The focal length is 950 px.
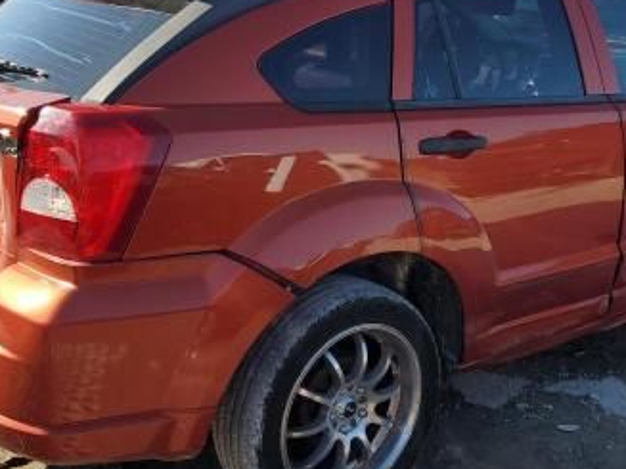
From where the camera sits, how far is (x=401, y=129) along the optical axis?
2.81 meters

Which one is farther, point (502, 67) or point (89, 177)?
point (502, 67)

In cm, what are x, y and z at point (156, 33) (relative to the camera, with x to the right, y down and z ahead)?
(-43, -55, 256)

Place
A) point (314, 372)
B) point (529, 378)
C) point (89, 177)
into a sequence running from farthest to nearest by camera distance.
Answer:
point (529, 378) > point (314, 372) > point (89, 177)

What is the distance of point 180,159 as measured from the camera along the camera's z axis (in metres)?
2.39

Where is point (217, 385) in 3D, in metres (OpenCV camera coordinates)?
(-0.25, 0.40, 2.56)

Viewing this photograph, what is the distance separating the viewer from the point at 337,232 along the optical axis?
2.66 m

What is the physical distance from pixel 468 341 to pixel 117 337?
4.27ft

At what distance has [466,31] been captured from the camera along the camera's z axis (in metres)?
3.12

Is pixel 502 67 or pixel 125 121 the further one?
pixel 502 67

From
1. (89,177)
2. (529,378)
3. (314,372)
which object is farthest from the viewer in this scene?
(529,378)

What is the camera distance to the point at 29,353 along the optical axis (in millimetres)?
2365

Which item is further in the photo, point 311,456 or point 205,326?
point 311,456

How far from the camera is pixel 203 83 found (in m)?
2.49

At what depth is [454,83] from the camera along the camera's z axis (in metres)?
3.03

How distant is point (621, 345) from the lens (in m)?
4.24

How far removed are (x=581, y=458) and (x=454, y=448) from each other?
44cm

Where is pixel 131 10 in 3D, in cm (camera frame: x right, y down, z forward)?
(-53, -65, 273)

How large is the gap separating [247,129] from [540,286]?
1.35m

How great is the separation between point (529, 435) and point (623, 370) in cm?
76

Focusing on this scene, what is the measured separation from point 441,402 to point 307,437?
0.89 meters

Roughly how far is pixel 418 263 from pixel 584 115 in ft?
2.84

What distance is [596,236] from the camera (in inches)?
136
